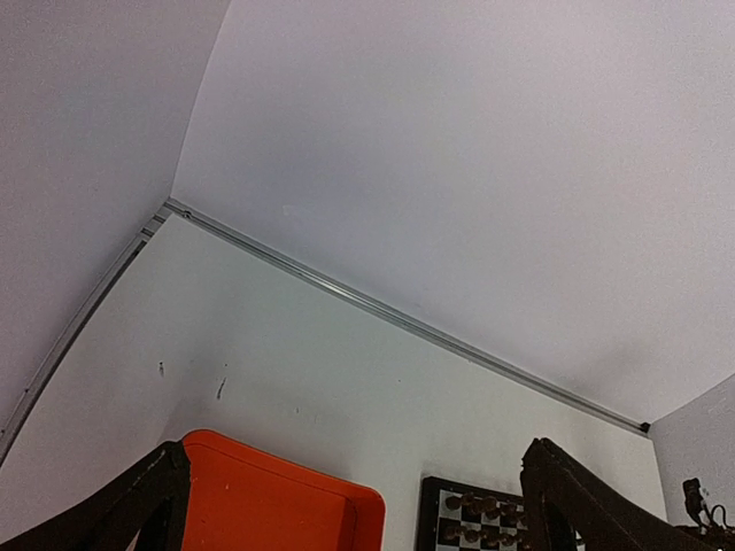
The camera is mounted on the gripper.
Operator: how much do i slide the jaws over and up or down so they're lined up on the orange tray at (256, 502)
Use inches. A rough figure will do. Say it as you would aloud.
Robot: left four inches, down nine inches
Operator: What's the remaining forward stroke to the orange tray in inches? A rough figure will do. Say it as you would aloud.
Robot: five inches
